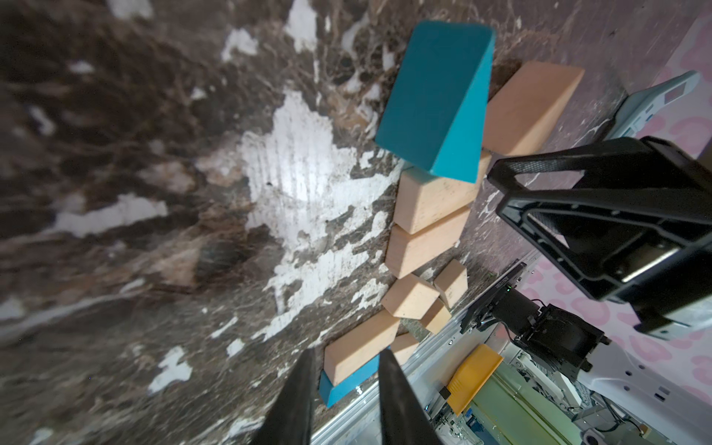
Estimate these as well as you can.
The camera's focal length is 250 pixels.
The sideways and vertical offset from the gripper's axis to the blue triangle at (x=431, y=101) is 3 centimetres to the right and 8 centimetres up.
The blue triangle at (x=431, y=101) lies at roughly 8 centimetres from the camera.
